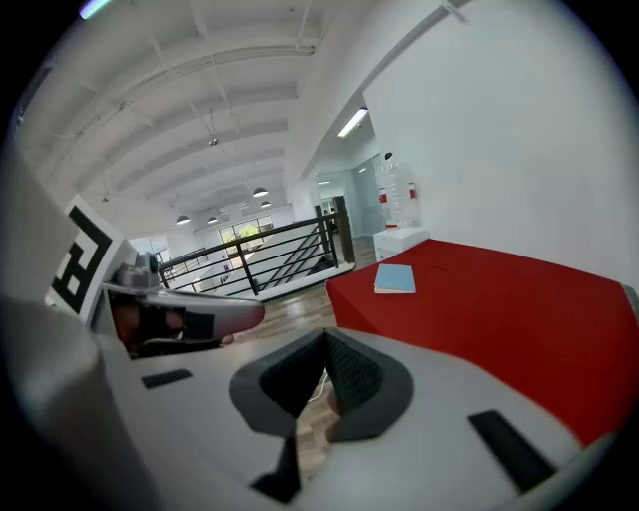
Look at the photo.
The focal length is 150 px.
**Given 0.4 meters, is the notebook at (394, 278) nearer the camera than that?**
no

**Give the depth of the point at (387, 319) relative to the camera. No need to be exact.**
40 centimeters

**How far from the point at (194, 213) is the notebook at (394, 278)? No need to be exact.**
725 centimeters

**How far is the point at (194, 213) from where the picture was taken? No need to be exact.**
495 centimeters

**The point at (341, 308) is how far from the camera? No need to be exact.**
64 centimeters

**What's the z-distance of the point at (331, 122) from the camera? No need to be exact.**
157 centimeters

